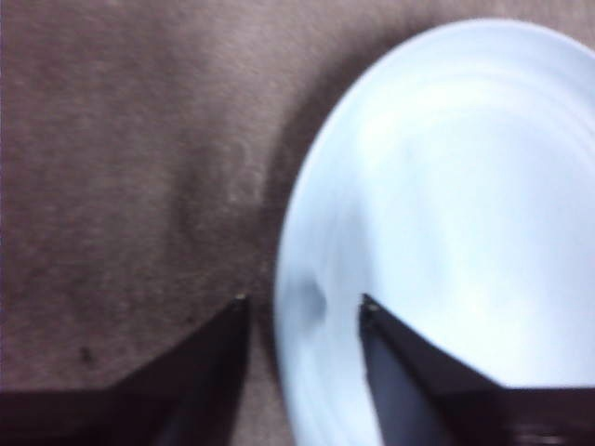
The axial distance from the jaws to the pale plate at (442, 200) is 5 cm.
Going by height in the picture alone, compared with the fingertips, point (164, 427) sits lower.
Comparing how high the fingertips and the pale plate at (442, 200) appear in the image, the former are lower.
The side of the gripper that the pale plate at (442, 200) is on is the right.
